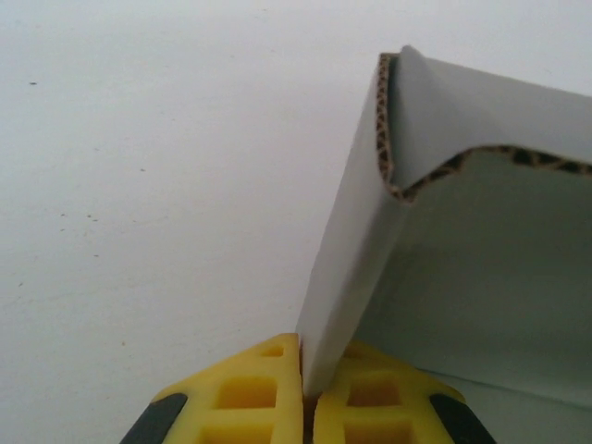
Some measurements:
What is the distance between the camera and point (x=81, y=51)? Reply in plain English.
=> Seen from the camera, point (x=81, y=51) lies at a depth of 164 millimetres.
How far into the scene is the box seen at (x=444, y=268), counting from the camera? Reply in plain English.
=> The depth of the box seen at (x=444, y=268) is 118 millimetres.
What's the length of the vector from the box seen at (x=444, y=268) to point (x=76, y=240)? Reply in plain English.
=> The direct distance between the box seen at (x=444, y=268) and point (x=76, y=240) works out to 133 millimetres.
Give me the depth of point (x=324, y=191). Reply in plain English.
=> From the viewpoint of this photo, point (x=324, y=191) is 151 millimetres away.
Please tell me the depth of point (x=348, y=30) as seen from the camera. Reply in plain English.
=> Point (x=348, y=30) lies at roughly 182 millimetres from the camera.
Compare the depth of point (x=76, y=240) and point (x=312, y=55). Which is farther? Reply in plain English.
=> Given point (x=76, y=240) and point (x=312, y=55), the farther one from the lens is point (x=312, y=55).
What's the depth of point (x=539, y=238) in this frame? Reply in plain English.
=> Looking through the camera, point (x=539, y=238) is about 112 millimetres away.
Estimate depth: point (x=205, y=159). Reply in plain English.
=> Looking through the camera, point (x=205, y=159) is about 151 millimetres away.
